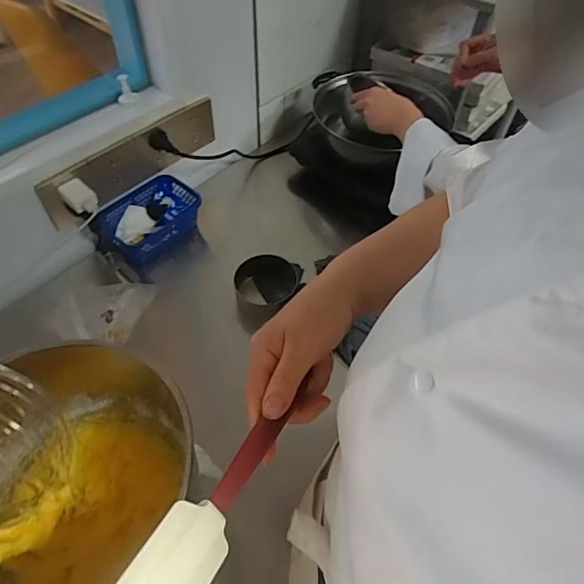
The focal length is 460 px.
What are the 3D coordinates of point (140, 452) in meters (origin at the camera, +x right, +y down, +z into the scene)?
(-0.172, 0.181, 0.526)

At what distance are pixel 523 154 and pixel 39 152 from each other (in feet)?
2.152

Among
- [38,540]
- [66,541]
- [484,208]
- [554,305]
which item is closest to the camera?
[554,305]

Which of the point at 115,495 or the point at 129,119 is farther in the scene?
the point at 129,119

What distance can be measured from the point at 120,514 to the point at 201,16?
0.838m

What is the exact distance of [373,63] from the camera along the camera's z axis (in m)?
1.074

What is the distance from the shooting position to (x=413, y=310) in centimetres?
30.4

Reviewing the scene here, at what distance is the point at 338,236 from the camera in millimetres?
1010

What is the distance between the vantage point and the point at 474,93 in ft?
3.238

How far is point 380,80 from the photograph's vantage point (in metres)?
0.926

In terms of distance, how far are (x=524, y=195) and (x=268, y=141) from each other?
33.88 inches

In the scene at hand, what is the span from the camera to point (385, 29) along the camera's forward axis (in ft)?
3.358

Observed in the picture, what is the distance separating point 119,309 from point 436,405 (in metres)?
0.569

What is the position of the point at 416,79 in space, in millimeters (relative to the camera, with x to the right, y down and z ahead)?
(266, -454, 961)

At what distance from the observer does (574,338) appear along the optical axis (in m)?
0.181

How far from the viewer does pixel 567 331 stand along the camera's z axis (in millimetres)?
183

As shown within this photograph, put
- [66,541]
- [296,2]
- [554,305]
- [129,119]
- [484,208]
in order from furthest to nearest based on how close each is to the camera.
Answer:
[296,2] > [129,119] > [66,541] > [484,208] > [554,305]

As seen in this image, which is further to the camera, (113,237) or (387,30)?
(387,30)

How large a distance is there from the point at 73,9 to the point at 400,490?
6.766 ft

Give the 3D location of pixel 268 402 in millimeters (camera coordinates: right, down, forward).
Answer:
(-17, 81, 341)

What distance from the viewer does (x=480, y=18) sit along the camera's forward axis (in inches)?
33.02

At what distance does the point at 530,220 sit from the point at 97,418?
1.590 feet

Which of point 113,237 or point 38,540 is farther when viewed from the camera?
point 113,237
